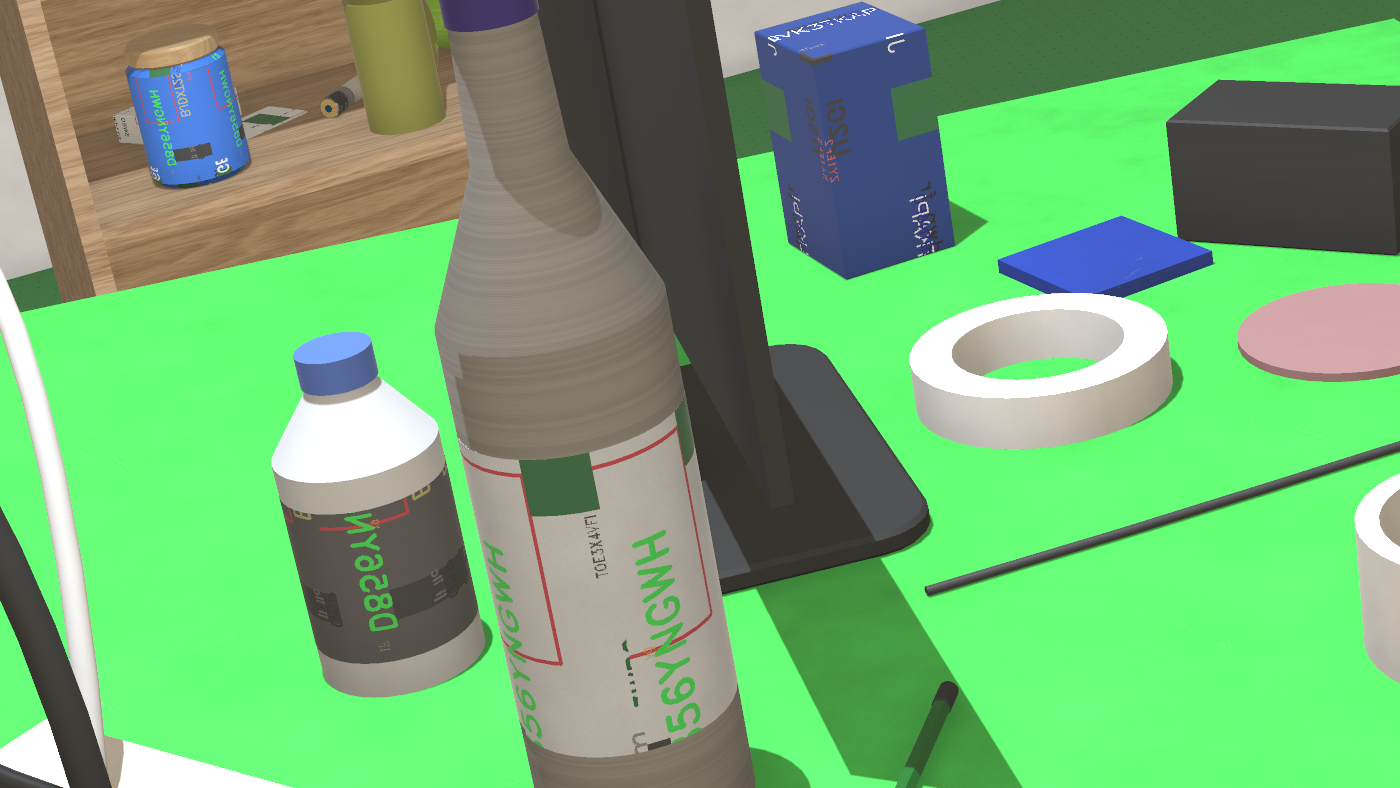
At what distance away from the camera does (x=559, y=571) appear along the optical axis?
0.888m

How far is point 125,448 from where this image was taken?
133.8 centimetres

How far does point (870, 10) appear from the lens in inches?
55.12

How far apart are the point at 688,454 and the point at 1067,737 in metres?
0.173

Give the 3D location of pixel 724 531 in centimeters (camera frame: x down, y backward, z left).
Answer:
(5.6, -112.4, -1.0)

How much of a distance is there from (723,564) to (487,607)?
0.100m

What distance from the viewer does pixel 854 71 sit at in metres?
1.350

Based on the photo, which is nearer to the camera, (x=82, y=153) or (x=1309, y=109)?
(x=1309, y=109)

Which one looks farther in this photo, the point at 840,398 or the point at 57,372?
the point at 57,372

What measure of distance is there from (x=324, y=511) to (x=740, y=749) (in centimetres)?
19.5

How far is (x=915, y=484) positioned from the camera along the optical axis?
1139 mm

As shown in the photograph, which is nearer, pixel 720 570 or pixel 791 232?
pixel 720 570

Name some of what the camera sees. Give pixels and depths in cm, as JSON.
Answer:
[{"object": "box", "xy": [856, 138], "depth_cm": 136.2}, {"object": "block", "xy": [1289, 166], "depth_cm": 130.8}]

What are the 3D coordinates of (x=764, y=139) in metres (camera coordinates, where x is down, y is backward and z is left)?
(-0.383, -4.154, -0.097)

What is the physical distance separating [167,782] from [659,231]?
12.56 inches

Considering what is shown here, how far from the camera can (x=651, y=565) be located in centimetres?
89.2

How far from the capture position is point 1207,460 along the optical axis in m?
1.133

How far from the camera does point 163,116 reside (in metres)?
2.223
